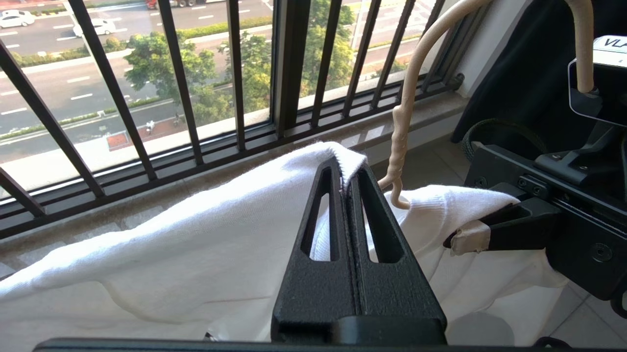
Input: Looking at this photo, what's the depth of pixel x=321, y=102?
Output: 97.4 cm
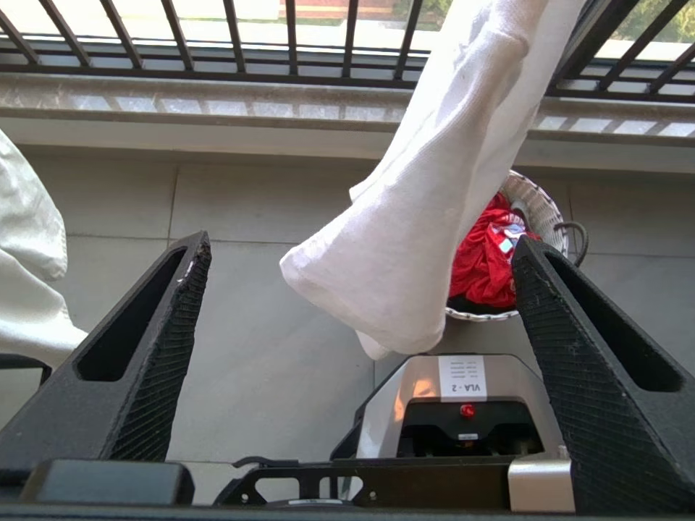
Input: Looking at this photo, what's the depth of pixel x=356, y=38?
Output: 113.5 cm
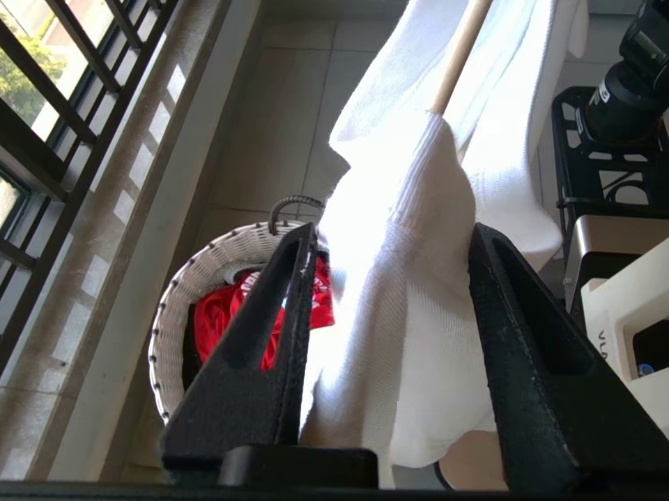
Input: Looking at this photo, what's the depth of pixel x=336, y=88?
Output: 130.2 cm
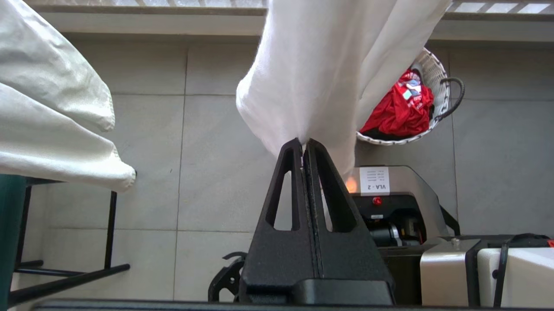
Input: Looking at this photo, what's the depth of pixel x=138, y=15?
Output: 104.2 cm
